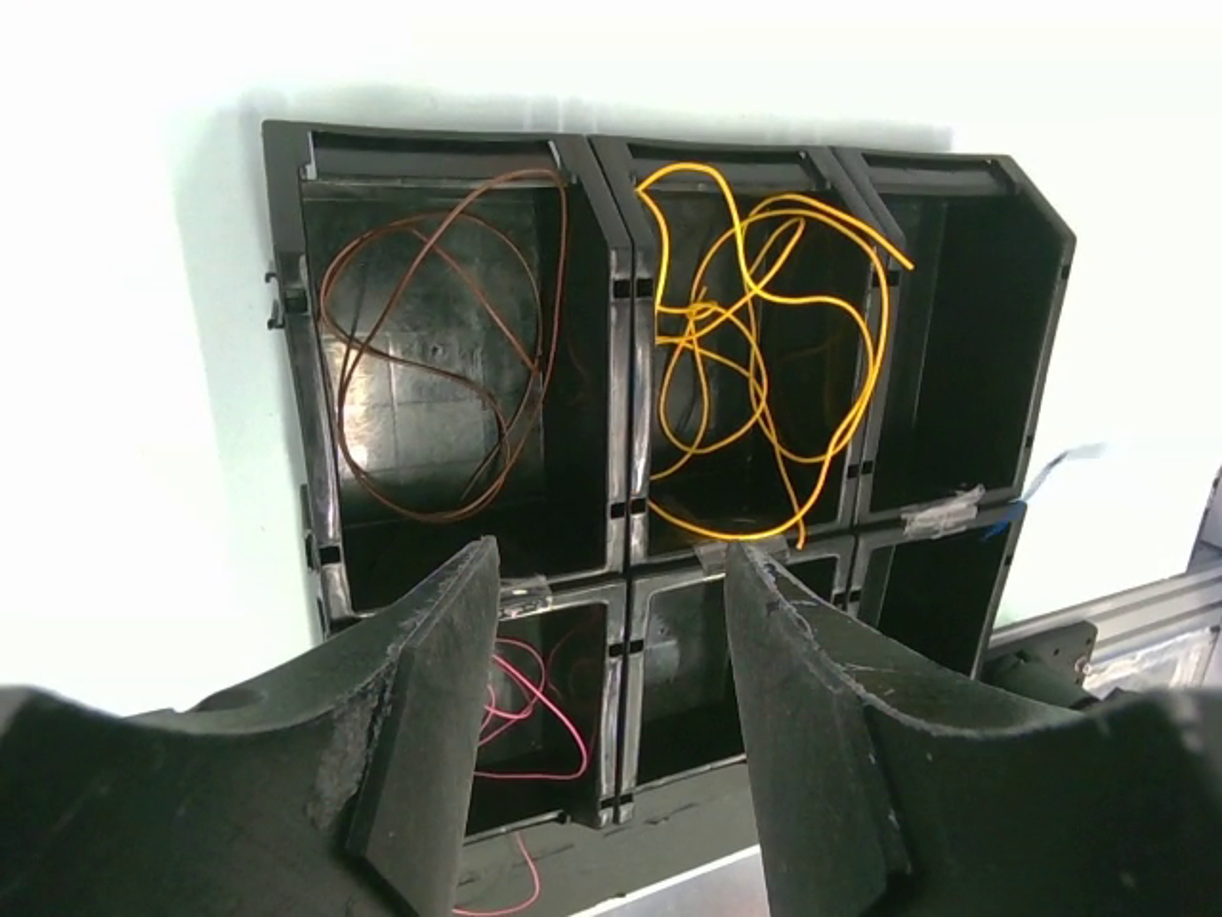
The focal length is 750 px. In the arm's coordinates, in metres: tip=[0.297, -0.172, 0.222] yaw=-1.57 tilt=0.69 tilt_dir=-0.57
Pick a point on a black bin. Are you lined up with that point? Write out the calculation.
Black bin: pixel (422, 428)
Going straight down, the gripper lands at: (422, 370)
Gap right in the picture: about -0.001 m
Gap up in the picture: about -0.027 m
Picture right, in the arm's axes = (cos(yaw), sin(yaw)) = (cos(-1.57), sin(-1.57)) = (0.001, -1.000)
Picture up, in the arm's axes = (-sin(yaw), cos(yaw)) = (1.000, 0.001)
Move = gap right * picture right + gap up * picture up = -0.001 * (0.001, -1.000) + (-0.027) * (1.000, 0.001) = (-0.027, 0.001) m
Target = tip + move = (0.297, -0.172) + (-0.027, 0.001) = (0.270, -0.171) m
Length of the move = sqrt((-0.027)^2 + 0.001^2) = 0.027 m
Lined up (within 0.02 m)? 0.027 >= 0.02, so no
